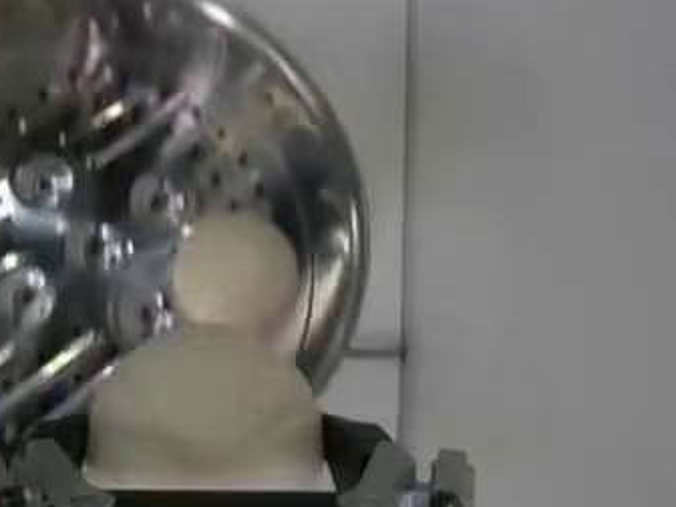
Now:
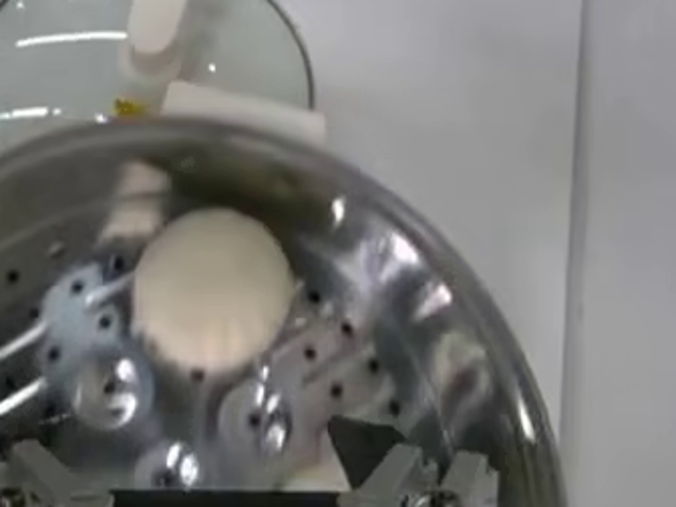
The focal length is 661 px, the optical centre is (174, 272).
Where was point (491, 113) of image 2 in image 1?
[341, 6]
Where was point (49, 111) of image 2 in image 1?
out of view
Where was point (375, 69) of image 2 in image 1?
out of view
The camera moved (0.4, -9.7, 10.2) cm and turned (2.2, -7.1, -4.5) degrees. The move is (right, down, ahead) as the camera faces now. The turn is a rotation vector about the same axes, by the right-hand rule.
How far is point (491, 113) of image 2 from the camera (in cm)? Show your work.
Same point in image 1: (341, 6)
Lens distortion: small
Corrected for the turn = (341, 6) rotated by (-2.2, 7.1, 4.5) degrees = (449, 42)
Shift in y = 42 - 113 = -71 px
Pixels from centre = 42 - 272 = -230 px
Depth = (focal length × move down - pixels from centre × move ahead) / shift = (661 × (-9.7) - (-230) × 10.2) / (-71) = (-6411.7 - (-2346)) / (-71) = -4065.7 / (-71) = 57.3 cm
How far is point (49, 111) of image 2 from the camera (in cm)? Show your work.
Same point in image 1: out of view, so can't triangulate
Estimated depth ≈ 54.3 cm
